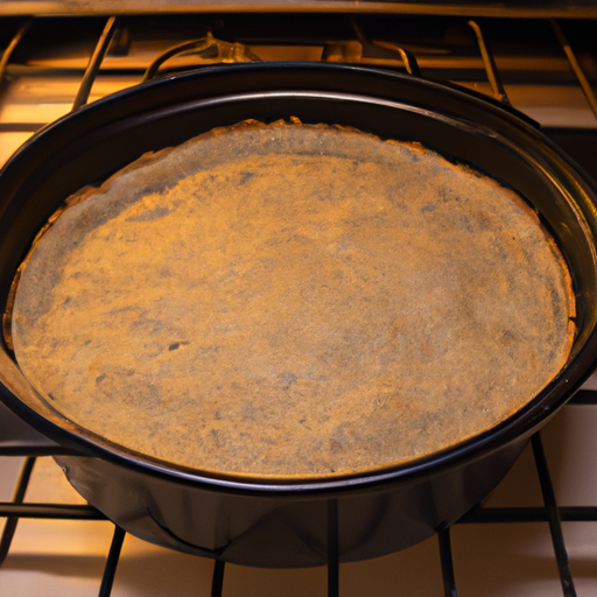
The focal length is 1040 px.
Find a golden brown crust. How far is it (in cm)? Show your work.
Pixel: (293, 304)
Endpoints: (18, 309), (573, 300)
Span in pixels = √((573 - 18)² + (309 - 300)²) = 555 px
Physical span ≈ 22.5 cm
Depth = focal length × physical span / span in pixels = 1040 × 22.5 / 555 = 42.2 cm
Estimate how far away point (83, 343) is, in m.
0.411
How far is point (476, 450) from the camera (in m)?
0.340
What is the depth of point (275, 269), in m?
0.440
